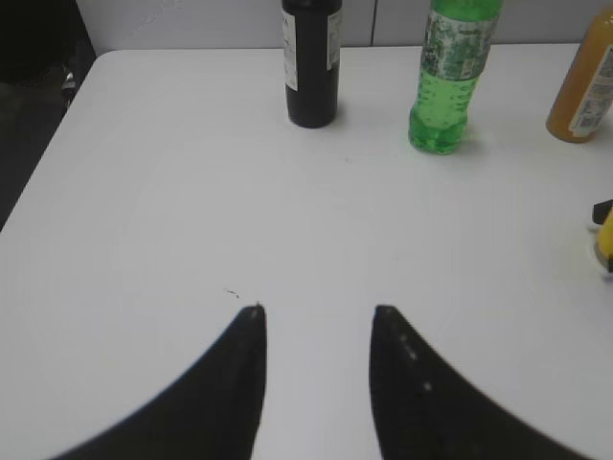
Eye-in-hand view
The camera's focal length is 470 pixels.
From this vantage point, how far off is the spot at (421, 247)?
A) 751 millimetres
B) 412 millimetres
B
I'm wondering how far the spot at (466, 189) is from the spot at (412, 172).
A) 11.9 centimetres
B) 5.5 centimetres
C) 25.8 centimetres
B
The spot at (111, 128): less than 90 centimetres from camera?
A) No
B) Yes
B
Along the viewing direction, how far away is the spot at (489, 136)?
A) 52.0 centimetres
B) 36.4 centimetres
A
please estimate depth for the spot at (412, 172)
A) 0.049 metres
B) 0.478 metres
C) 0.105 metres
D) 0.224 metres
B
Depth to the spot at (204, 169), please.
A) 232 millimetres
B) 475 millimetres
B
